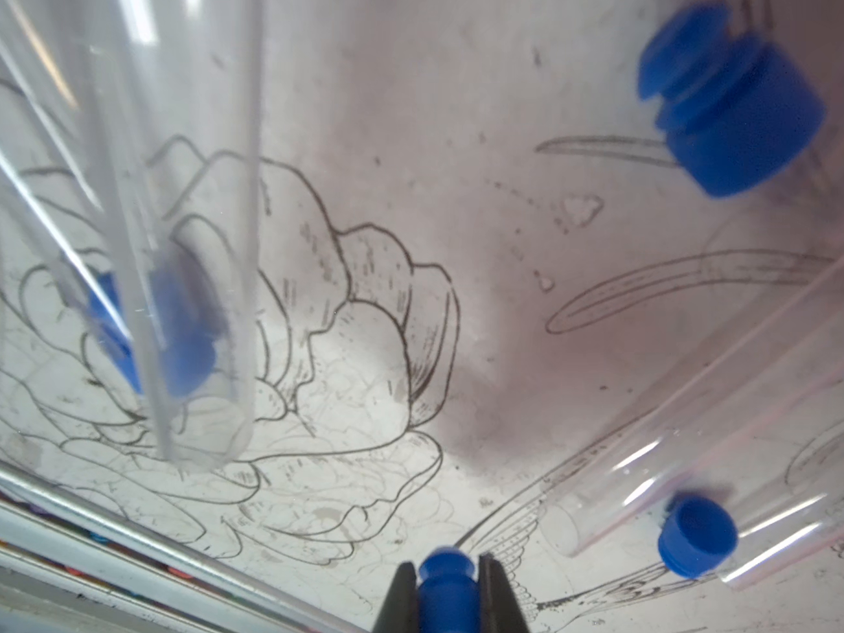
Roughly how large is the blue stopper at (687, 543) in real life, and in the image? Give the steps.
Actual size ~ 2.1 cm
Edges: (666, 565), (723, 508)
Size in pixels = sqrt((723 - 666)**2 + (565 - 508)**2) = 81 px
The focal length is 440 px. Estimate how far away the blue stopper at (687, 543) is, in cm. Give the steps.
Distance = focal length * actual size / size in pixels = 440 * 2.1 / 81 = 11.4 cm
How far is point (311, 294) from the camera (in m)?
0.086
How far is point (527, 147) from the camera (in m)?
0.069
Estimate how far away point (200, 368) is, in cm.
8.5
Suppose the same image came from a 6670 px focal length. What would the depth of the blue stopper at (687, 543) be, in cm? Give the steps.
Distance = focal length * actual size / size in pixels = 6670 * 2.1 / 81 = 172.9 cm
